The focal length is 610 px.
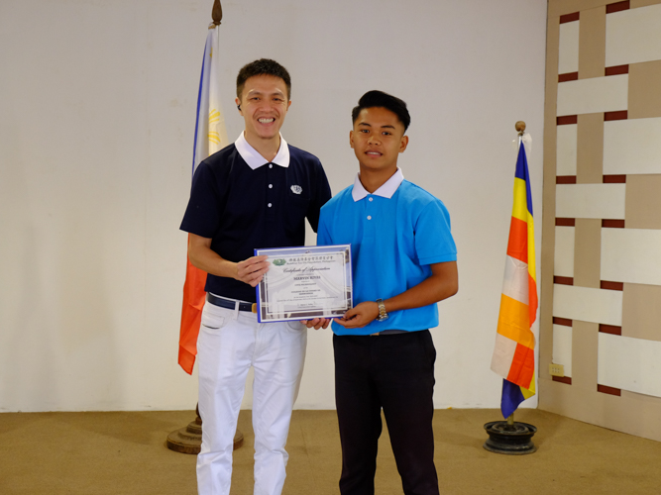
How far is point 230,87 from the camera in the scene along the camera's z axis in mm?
4121

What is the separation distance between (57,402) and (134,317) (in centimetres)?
75

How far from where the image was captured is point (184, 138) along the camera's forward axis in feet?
13.5

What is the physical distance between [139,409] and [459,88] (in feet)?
10.3

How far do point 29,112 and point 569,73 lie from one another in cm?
362

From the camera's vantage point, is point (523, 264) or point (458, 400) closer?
point (523, 264)

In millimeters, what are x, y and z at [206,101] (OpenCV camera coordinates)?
(-696, -822, 3414)

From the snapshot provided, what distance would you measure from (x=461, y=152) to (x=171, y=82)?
6.71 ft

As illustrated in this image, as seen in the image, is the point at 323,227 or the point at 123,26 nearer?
the point at 323,227

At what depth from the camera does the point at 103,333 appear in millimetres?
4095

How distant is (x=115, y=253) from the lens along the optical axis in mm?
4098

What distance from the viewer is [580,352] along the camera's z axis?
13.4 ft

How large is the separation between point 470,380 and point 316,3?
2.84 m

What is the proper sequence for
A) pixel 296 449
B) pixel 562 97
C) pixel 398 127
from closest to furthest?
pixel 398 127, pixel 296 449, pixel 562 97

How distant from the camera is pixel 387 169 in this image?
2075 mm

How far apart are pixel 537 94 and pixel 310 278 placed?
2979 millimetres

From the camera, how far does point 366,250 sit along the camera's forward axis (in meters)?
2.03

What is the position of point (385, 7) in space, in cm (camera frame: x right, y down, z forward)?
(38, -166, 418)

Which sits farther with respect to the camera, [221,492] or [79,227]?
[79,227]

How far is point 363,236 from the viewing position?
204 centimetres

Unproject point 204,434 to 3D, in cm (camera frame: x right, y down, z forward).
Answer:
(-47, 70, 226)

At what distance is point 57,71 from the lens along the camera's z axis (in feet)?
13.1

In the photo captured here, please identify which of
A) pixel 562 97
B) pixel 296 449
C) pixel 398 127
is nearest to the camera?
pixel 398 127
